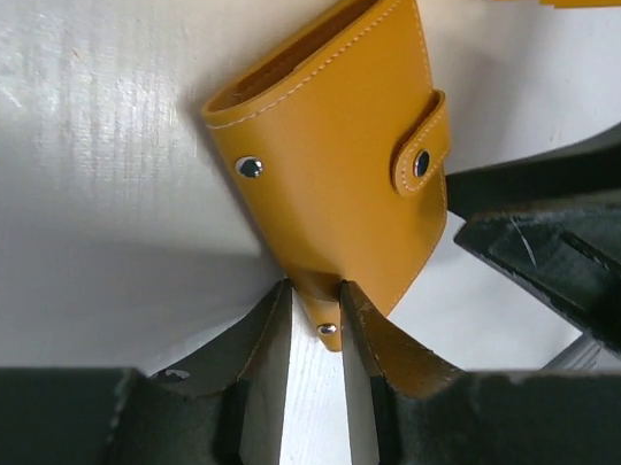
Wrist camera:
Could you estimate how far the spot at column 196, row 230 is from the camera? Use mm.
=> 121 mm
Any idea how far the spot at column 439, row 130 is from the spot at column 344, row 322? Use mm.
=> 76 mm
How far back from the spot at column 344, row 322 is the spot at column 593, row 285 along the optical axis? Use mm.
=> 25 mm
How far is the spot at column 522, row 378 located from the spot at column 196, row 230? Use mm.
=> 100 mm
Estimate depth: the spot at column 439, row 130. Use mm.
=> 158 mm
Which is closest to the camera between the spot at column 17, row 292 and the spot at column 439, row 20?
=> the spot at column 17, row 292
What is the depth value of the spot at column 522, row 378? Use mm.
=> 32 mm
